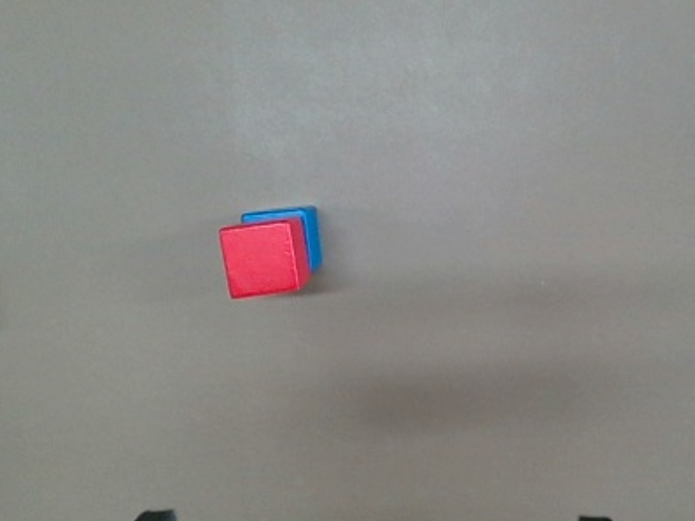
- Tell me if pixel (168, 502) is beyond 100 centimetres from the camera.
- No.
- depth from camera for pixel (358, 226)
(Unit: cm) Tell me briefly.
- Estimated at 56.1 centimetres.
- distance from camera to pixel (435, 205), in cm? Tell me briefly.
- Approximately 55.1 centimetres.
